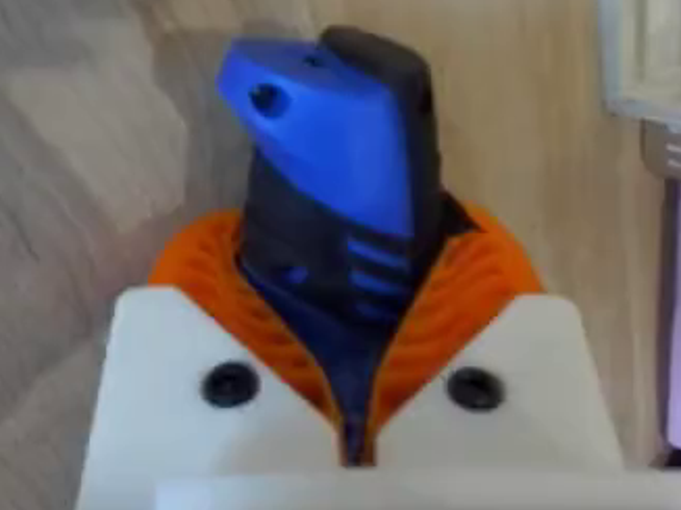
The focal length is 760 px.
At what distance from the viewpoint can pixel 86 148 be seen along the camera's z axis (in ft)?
0.617

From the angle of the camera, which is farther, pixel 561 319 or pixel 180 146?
pixel 180 146

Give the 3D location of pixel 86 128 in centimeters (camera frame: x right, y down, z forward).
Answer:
(-6.3, -3.2, 18.7)

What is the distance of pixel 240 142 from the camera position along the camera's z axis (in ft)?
0.730

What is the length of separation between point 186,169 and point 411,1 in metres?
0.105

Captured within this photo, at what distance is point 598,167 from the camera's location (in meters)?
0.393

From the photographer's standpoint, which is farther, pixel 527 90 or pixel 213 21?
pixel 527 90

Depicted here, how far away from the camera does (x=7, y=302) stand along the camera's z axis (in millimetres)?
184

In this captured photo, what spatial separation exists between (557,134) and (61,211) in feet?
0.796

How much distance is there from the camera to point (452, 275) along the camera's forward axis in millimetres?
169

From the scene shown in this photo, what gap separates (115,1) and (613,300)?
1.161ft

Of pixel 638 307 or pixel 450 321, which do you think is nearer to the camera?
pixel 450 321

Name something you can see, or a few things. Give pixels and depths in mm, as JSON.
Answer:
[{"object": "blue screwdriver", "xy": [330, 165], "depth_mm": 172}]

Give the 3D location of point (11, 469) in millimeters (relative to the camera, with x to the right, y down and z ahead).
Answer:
(-84, 54, 198)

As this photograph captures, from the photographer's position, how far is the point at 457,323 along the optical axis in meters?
0.157

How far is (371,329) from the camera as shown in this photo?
177 millimetres

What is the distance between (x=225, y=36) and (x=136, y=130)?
0.124ft

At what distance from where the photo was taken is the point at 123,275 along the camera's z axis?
0.206m
